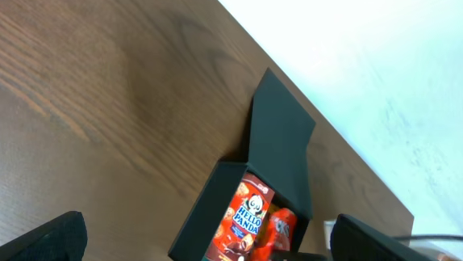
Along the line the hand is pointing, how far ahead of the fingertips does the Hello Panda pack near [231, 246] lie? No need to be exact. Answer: Approximately 21 centimetres.
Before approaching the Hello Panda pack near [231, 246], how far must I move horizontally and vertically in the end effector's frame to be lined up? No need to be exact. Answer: The sideways and vertical offset from the gripper's axis to the Hello Panda pack near [231, 246] is 4 centimetres to the right and 25 centimetres down.
